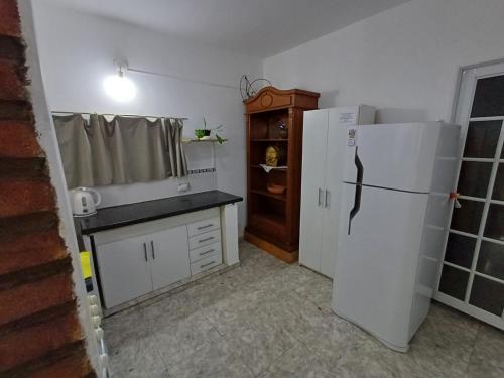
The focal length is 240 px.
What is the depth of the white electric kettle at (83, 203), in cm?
211.5
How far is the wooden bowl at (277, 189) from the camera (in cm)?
307.0
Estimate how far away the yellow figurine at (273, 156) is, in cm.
298.4
